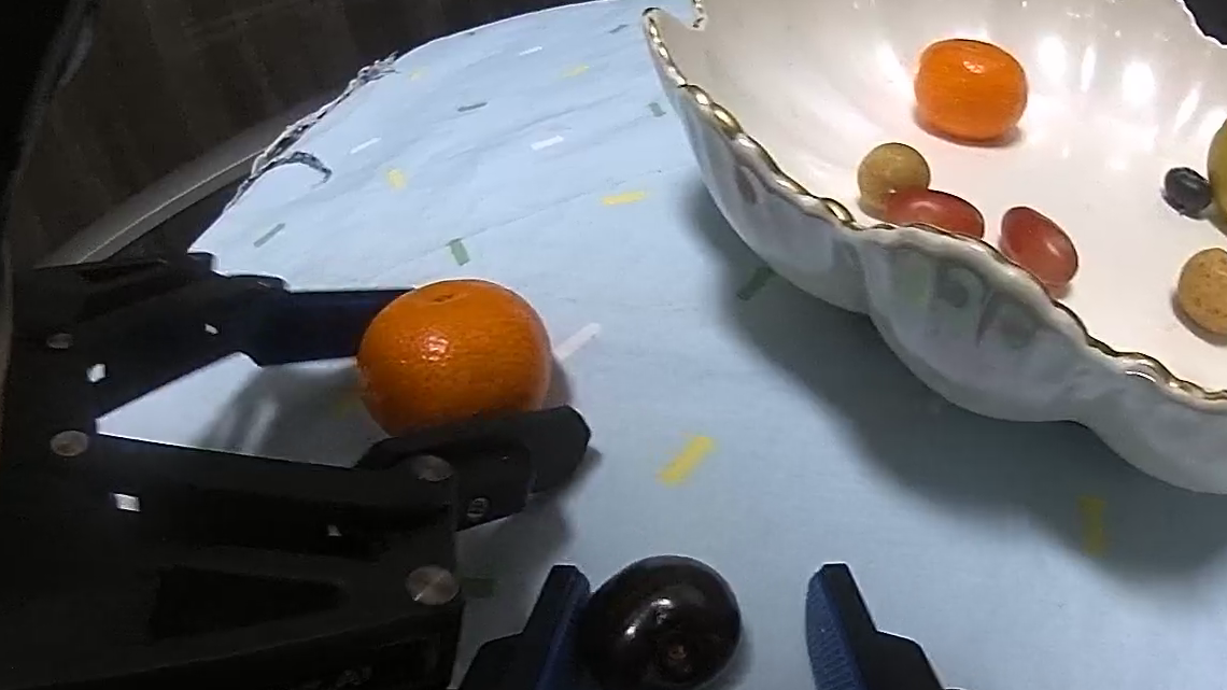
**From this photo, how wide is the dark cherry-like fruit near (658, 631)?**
0.029 meters

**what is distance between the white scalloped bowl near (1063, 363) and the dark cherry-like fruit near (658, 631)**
0.077 meters

